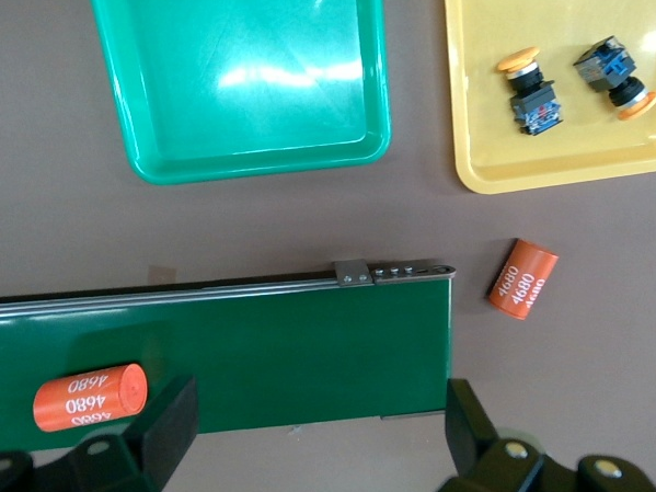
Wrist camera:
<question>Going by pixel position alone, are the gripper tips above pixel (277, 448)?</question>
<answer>Yep</answer>
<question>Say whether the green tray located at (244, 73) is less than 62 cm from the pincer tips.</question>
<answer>Yep</answer>
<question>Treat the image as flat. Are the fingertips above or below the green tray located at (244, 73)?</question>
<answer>Below</answer>
